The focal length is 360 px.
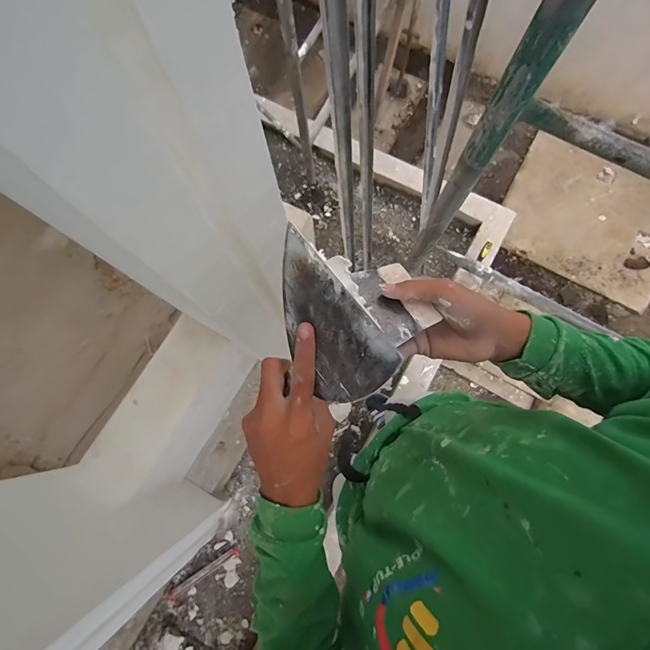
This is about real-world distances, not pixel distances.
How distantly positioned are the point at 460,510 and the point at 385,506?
0.114m

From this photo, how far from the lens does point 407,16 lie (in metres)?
1.988

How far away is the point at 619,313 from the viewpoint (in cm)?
211.3

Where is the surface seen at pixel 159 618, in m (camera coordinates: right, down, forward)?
(-0.691, 1.225, 1.503)

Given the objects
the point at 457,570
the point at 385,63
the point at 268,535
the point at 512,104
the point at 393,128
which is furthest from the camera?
the point at 393,128

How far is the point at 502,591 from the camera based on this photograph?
22.0 cm

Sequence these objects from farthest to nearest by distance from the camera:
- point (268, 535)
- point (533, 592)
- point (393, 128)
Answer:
point (393, 128)
point (268, 535)
point (533, 592)

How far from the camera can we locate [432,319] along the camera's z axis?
33.9 centimetres

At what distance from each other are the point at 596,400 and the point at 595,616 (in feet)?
0.844

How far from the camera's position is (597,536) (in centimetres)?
20.7

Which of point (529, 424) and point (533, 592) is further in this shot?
point (529, 424)

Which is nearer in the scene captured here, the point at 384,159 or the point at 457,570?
the point at 457,570

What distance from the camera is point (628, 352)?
0.376 meters

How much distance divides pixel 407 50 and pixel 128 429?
2569 millimetres

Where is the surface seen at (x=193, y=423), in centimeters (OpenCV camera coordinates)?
(-50.2, 37.8, 137.5)

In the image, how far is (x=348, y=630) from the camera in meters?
0.340

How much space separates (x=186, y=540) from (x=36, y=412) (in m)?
0.797

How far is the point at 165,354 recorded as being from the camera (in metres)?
1.256

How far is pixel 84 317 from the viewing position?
4.879ft

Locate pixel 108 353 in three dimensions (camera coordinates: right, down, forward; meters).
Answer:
(-0.935, 0.121, 1.555)

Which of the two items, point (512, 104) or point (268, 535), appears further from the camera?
point (512, 104)

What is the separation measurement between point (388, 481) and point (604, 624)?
0.852 feet

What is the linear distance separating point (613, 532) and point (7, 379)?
193.4cm
